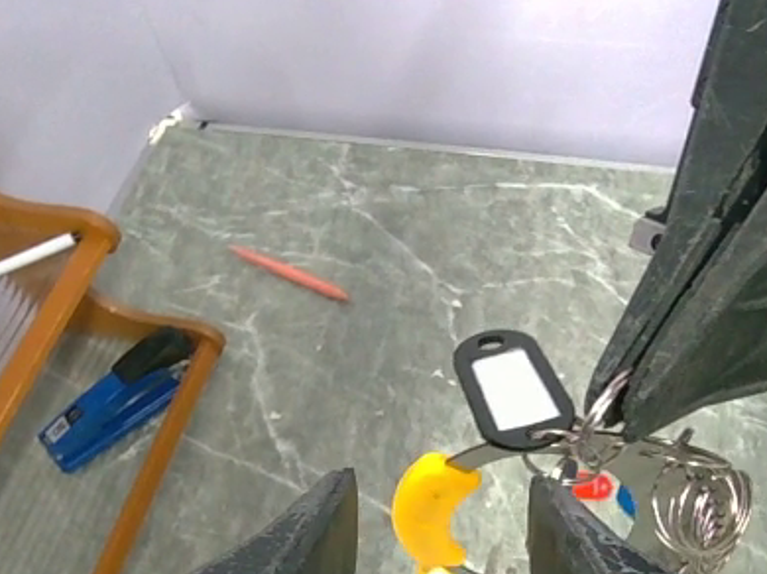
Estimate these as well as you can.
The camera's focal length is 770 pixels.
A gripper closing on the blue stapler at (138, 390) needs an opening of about 5.2cm.
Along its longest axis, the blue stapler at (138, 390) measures 15.1cm.
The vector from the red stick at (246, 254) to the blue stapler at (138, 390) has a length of 18.5cm.
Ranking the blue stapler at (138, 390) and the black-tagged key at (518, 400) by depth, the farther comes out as the blue stapler.
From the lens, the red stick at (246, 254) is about 76.6cm away.
